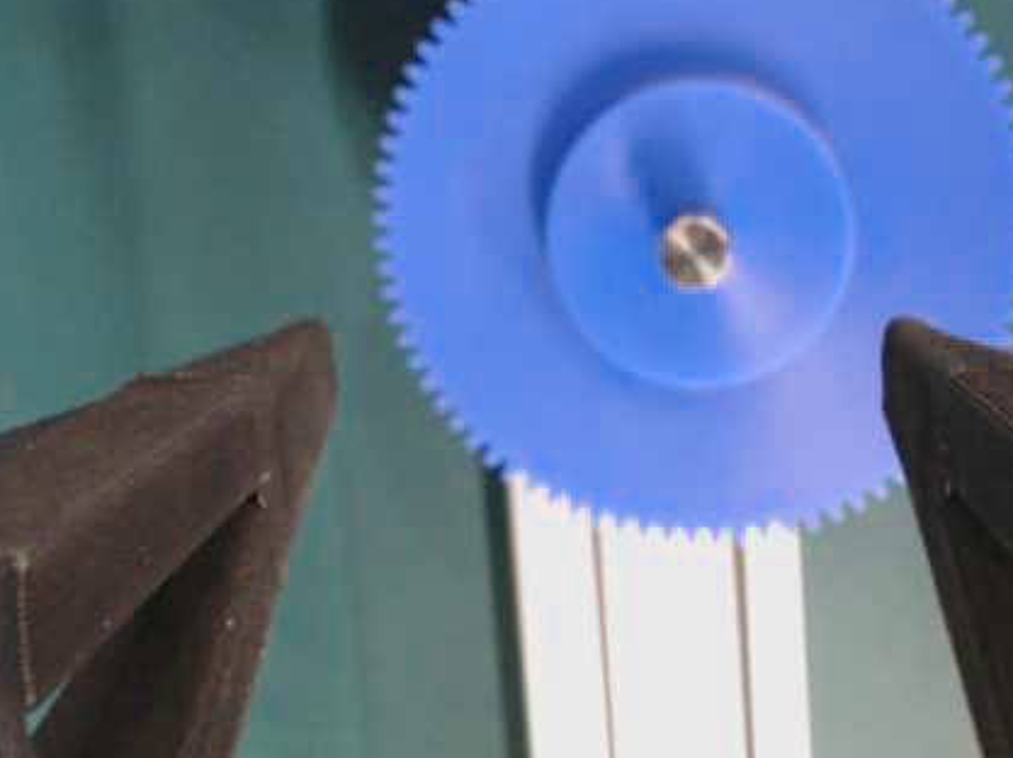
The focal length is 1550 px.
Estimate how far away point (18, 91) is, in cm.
34.1
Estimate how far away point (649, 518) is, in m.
0.295
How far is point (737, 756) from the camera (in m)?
0.335
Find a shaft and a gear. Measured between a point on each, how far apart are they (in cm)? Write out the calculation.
Shaft: at (698, 251), depth ≈ 25.6 cm
Gear: at (632, 76), depth ≈ 27.8 cm
Offset across the image ≈ 3.4 cm
Depth offset = 27.8 - 25.6 = 2.2 cm
Total distance = √(offset across the image² + depth offset²) = √(3.4² + 2.2²) = 4.0 cm
